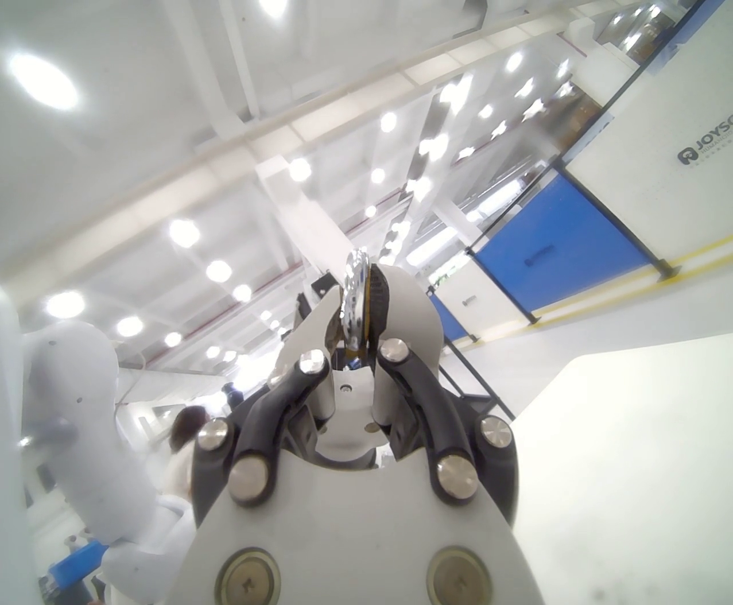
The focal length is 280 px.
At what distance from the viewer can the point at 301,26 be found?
246.1cm

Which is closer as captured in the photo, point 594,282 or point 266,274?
point 594,282

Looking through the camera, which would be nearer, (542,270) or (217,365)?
(542,270)

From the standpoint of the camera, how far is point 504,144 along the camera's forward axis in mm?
5616

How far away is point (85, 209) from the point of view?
2.639 metres

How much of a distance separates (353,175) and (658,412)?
463.5cm

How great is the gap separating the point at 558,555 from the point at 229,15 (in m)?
3.459

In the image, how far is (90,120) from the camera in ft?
6.918

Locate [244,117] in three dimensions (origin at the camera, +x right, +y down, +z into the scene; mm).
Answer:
(-1423, -2159, 3048)

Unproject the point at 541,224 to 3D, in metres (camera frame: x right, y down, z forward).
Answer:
(1.592, -0.711, 2.457)

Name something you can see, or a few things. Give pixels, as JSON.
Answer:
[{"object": "padlock", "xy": [353, 304]}]

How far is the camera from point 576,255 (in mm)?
2383

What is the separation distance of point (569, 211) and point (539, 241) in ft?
1.456

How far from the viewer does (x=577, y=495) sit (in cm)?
34.4

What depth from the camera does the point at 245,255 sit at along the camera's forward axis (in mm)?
4499

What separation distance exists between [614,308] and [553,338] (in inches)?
21.66

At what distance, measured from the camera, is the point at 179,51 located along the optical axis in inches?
83.77

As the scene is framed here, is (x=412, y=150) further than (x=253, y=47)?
Yes
